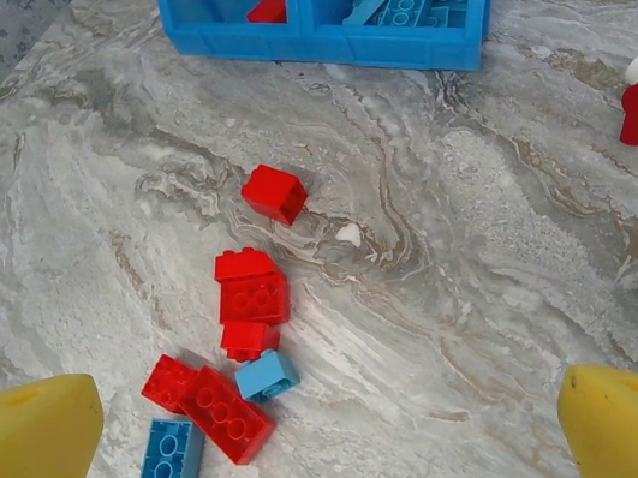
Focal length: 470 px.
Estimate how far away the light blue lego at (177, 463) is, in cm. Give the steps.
Physical span ≈ 3.6 cm
Edges: (145, 458), (198, 467)
Span in the image = √((198 − 145)² + (467 − 458)²) = 54 px
Depth = focal length × physical span / span in the image = 470 × 3.6 / 54 = 31.3 cm
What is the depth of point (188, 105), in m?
0.490
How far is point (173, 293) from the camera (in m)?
0.390
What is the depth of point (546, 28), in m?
0.418
